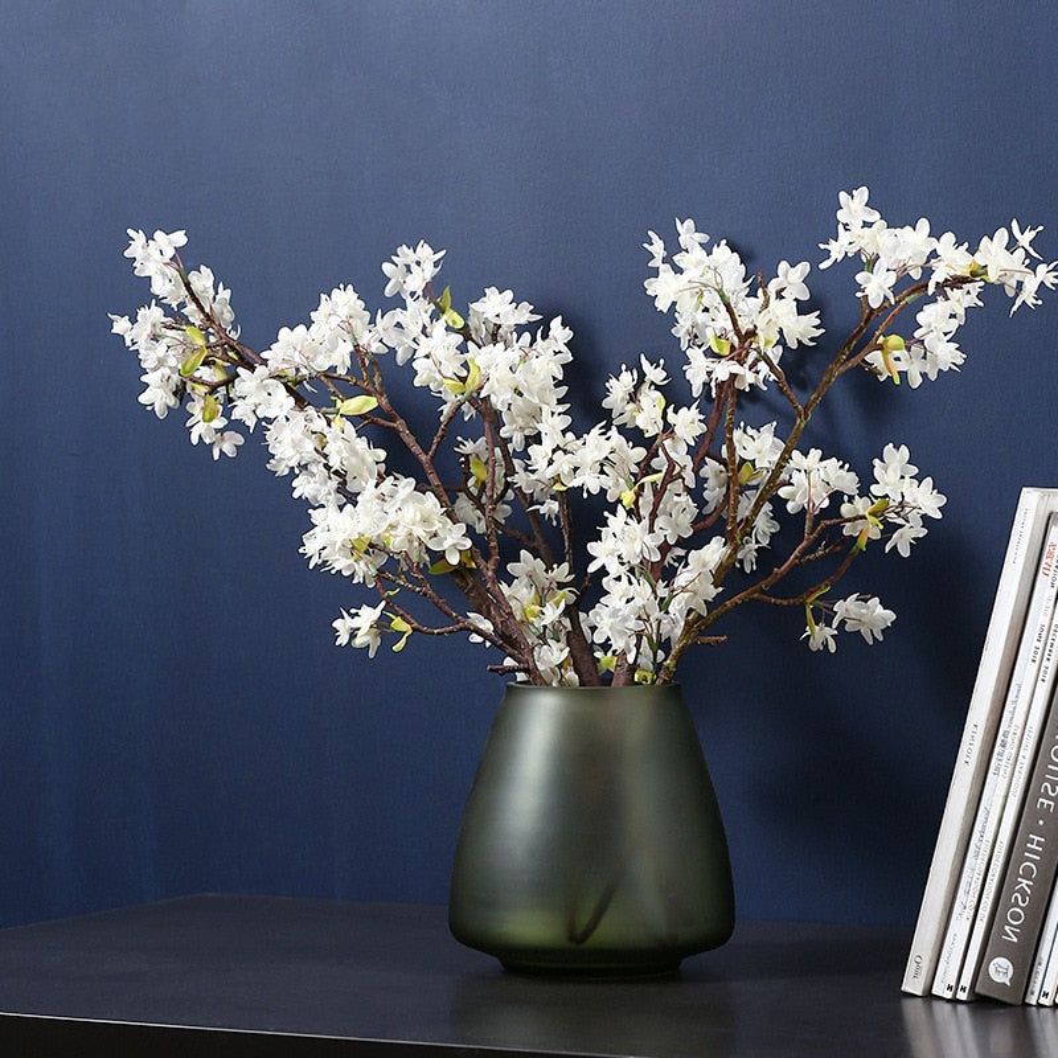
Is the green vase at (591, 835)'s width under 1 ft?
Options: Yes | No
Yes
